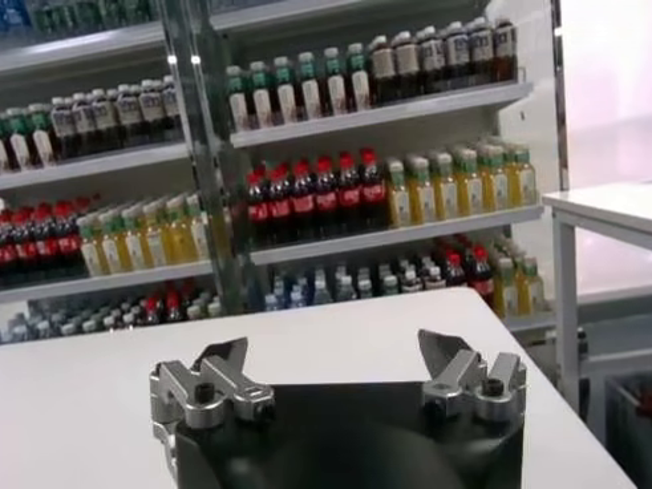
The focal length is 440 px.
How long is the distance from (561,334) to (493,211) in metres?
0.387

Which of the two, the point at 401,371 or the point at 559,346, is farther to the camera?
the point at 559,346

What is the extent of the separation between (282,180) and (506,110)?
0.828 m

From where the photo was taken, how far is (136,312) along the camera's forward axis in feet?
4.711

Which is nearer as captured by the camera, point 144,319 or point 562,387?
point 562,387

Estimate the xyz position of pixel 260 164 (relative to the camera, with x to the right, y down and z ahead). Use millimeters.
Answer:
(-234, -288, 1558)

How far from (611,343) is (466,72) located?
136.1 centimetres

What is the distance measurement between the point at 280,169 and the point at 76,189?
0.845 m

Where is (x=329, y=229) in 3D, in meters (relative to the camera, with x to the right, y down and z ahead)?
(0.011, -0.047, 1.345)

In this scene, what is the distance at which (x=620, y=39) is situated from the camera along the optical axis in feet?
5.713

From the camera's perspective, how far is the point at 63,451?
14.20 inches

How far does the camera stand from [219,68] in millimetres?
1270

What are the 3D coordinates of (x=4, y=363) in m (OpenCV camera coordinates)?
(-0.433, 0.160, 0.576)

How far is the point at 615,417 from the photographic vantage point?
1.188 m

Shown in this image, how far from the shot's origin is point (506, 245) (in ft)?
4.764

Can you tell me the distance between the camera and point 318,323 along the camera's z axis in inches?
21.32

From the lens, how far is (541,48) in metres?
1.184

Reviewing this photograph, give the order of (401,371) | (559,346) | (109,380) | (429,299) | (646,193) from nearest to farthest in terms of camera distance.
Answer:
(401,371)
(109,380)
(429,299)
(646,193)
(559,346)

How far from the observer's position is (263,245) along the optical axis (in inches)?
53.30

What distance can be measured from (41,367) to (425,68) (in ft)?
3.900

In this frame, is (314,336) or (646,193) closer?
(314,336)

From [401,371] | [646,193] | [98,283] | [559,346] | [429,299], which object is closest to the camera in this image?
[401,371]

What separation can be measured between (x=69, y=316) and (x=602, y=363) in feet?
5.610
